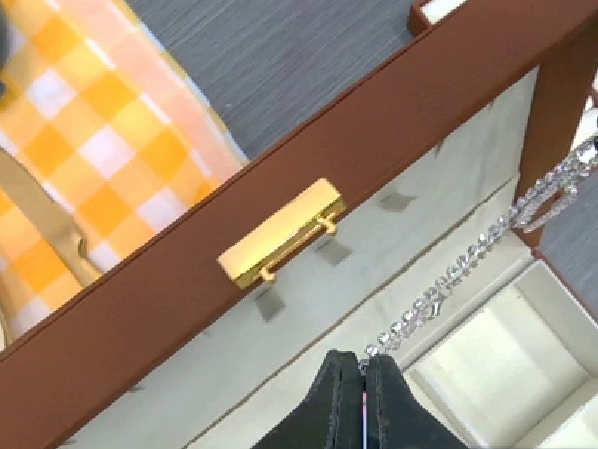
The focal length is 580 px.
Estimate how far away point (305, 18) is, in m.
0.39
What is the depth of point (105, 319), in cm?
13.9
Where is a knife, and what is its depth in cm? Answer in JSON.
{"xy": [22, 188], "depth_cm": 35.5}
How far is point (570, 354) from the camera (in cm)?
36.3
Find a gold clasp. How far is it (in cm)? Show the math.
Pixel: (252, 260)
Edge pixels: (233, 279), (340, 196)
Apparent span = sqrt((340 - 233)^2 + (279 - 196)^2) = 135 px
True span: about 3.2 cm
Depth = focal length * true span / apparent span = 580 * 3.2 / 135 = 13.7 cm
